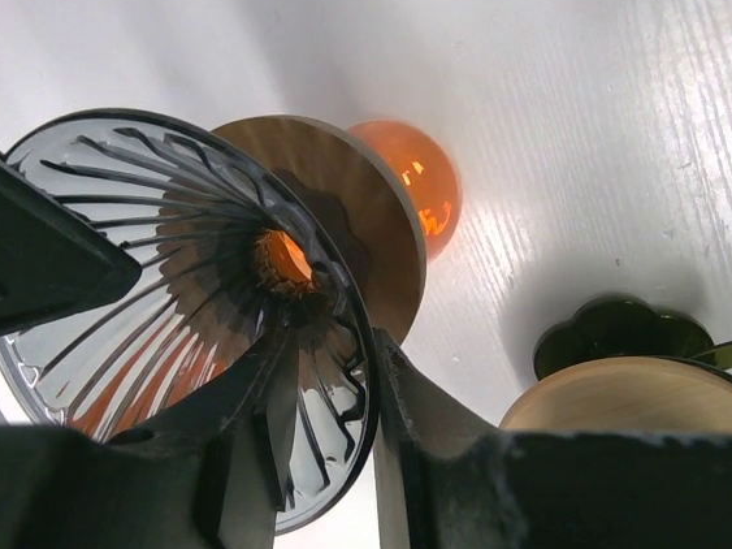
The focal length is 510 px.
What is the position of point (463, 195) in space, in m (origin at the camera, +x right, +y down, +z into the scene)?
(0.055, -0.044, 0.289)

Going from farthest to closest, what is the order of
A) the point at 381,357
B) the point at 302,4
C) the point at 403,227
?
the point at 302,4 > the point at 403,227 > the point at 381,357

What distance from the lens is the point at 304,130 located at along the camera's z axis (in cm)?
15.8

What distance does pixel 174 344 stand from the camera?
18.3 centimetres

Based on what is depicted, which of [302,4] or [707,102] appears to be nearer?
[707,102]

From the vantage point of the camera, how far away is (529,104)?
10.39 inches

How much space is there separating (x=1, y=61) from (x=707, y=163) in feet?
1.449

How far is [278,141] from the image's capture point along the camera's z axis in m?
0.159

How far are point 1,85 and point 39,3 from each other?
0.069 metres

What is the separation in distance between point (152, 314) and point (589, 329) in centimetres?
22.6

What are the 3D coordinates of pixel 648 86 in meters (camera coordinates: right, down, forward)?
(0.136, -0.091, 0.247)

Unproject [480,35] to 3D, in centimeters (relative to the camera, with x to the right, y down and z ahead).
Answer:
(5.8, -12.1, 25.9)

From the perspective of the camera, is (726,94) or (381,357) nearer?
(381,357)

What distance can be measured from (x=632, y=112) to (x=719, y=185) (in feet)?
0.184

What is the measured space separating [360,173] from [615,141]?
0.167 metres

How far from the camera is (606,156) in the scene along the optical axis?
0.860 ft

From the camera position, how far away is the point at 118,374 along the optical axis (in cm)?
17.3

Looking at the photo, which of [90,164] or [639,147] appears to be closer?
[90,164]

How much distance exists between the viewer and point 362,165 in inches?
6.22

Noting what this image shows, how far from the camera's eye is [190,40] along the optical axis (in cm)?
30.2

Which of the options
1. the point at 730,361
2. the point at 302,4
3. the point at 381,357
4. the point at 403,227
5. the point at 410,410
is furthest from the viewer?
the point at 302,4

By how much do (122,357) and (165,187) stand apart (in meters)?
0.065

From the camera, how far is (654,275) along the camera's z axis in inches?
10.82
